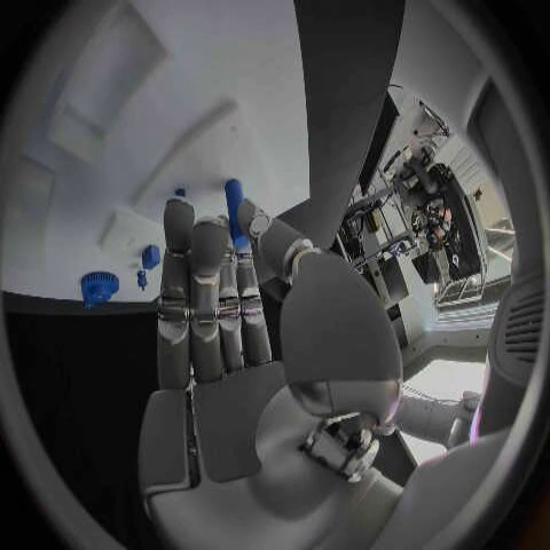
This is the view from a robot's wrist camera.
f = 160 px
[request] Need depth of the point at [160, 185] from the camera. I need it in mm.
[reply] 99 mm
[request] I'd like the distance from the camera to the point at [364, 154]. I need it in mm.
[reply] 168 mm
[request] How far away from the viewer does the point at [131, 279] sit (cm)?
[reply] 19.2 cm
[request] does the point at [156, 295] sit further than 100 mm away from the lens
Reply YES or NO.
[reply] YES
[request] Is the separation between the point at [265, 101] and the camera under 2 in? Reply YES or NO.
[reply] NO
